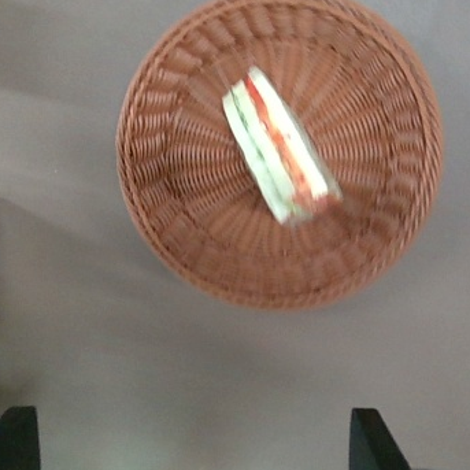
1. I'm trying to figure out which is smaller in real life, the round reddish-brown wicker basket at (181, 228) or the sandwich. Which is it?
The sandwich
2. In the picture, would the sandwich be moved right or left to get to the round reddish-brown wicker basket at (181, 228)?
Left
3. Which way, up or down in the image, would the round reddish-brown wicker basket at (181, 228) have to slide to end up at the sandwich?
Up
